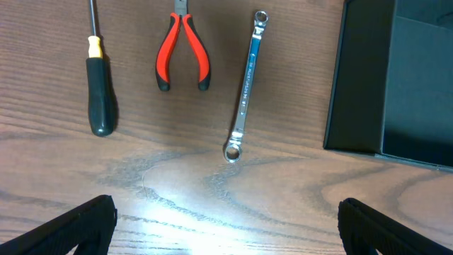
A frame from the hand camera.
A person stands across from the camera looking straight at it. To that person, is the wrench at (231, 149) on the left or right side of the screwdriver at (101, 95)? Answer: Left.
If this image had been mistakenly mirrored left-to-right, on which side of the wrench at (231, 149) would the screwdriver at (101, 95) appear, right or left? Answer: Right.
